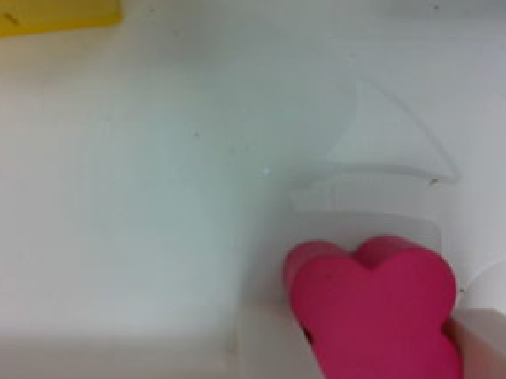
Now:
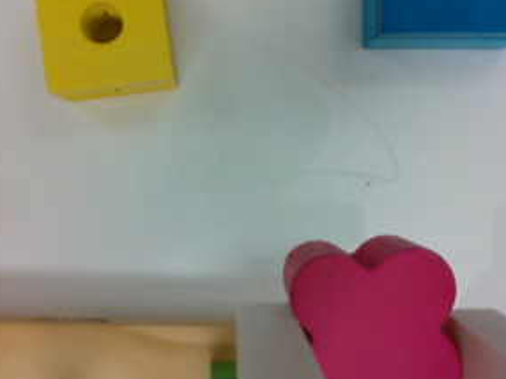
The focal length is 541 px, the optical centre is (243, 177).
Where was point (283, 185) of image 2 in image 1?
[295, 182]
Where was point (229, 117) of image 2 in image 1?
[206, 73]
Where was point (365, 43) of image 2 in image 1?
out of view
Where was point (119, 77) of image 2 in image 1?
out of view
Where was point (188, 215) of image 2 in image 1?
[140, 232]
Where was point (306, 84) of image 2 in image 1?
[332, 19]
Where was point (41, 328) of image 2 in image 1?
out of view
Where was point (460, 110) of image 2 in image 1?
out of view
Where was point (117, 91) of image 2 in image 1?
[12, 21]
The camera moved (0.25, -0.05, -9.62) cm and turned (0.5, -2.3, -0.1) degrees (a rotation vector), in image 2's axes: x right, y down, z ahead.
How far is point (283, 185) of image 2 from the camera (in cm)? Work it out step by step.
Same point in image 1: (295, 182)
Lens distortion: small
Corrected for the turn = (295, 182) rotated by (-0.5, 2.3, 0.1) degrees = (317, 187)
Parallax in x = 317 - 283 = 34 px
Pixels from centre = 317 - 243 = 74 px
Depth = (focal length × move right - pixels from centre × move ahead) / parallax = (541 × 0.25 - 74 × (-9.62)) / 34 = (135.25 - (-711.88)) / 34 = 847.13 / 34 = 24.9 cm
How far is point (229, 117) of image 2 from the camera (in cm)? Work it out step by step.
Same point in image 1: (206, 73)
Lens distortion: small
Corrected for the turn = (206, 73) rotated by (-0.5, 2.3, 0.1) degrees = (228, 78)
Parallax in y = 78 - 117 = -39 px
Pixels from centre = 78 - 177 = -99 px
Depth = (focal length × move down - pixels from centre × move ahead) / parallax = (541 × (-0.05) - (-99) × (-9.62)) / (-39) = (-27.05 - 952.38) / (-39) = -979.43 / (-39) = 25.1 cm
